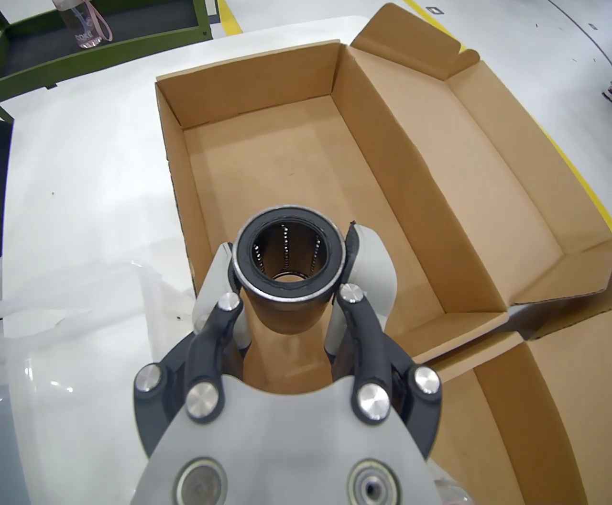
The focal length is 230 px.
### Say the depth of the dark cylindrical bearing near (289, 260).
141 millimeters

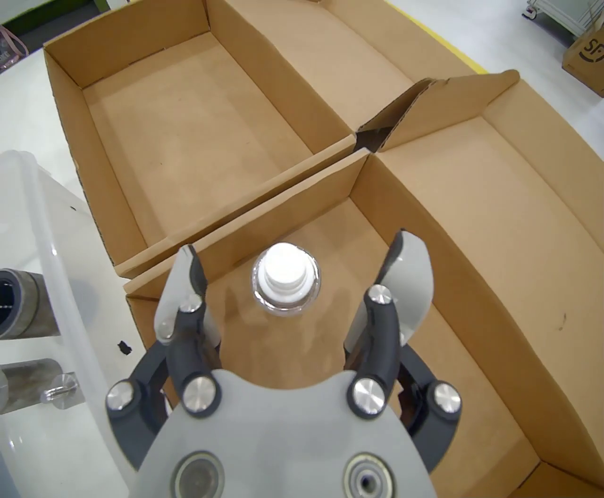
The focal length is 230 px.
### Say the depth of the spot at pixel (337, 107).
194 millimeters

